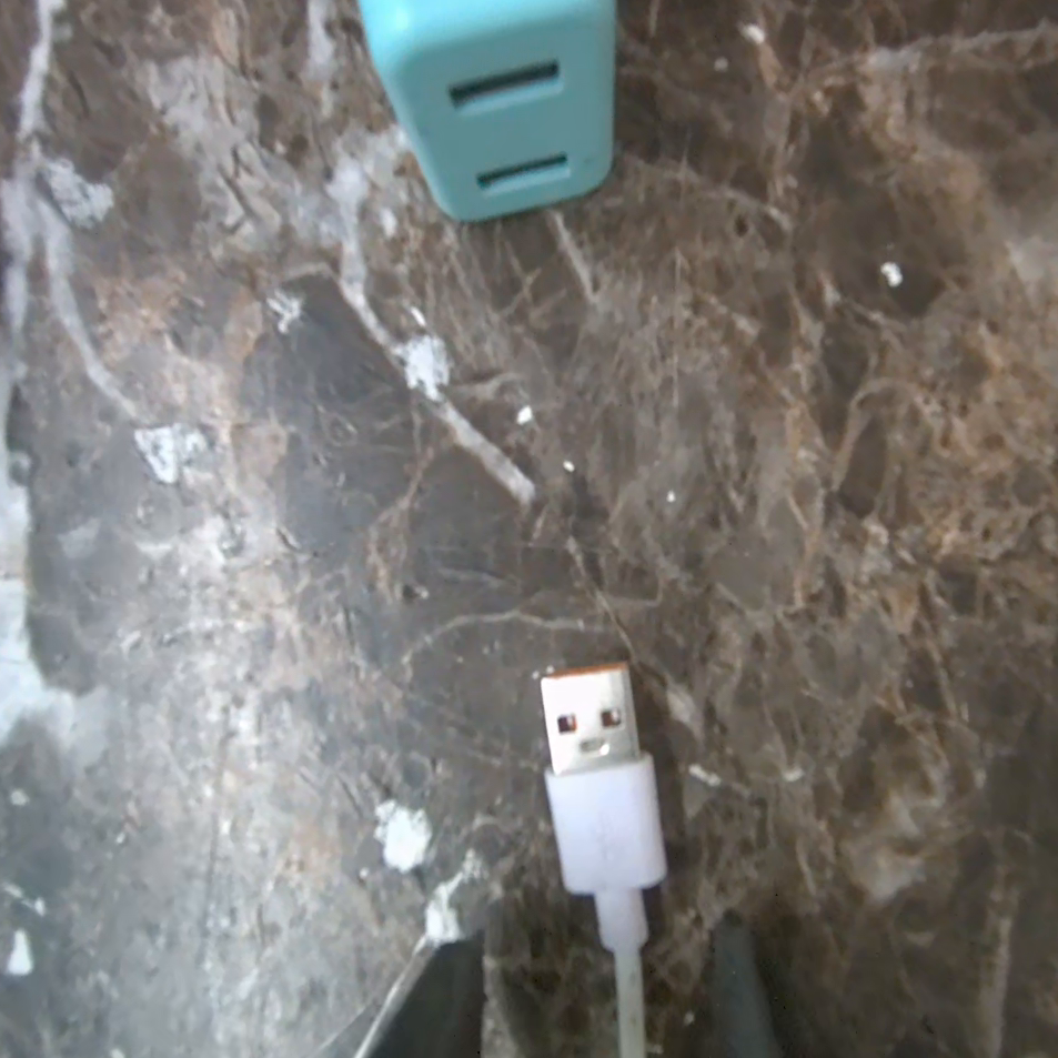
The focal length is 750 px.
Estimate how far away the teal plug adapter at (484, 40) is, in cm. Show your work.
Physical size ≈ 2.5 cm
Edges: (373, 63), (615, 15)
Size in the image = √((615 - 373)² + (63 - 15)²) = 247 px
Distance from the camera = focal length · physical size / size in the image = 750 · 2.5 / 247 = 7.6 cm
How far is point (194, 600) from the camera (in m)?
0.110
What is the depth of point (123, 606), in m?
0.110
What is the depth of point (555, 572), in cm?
10.9
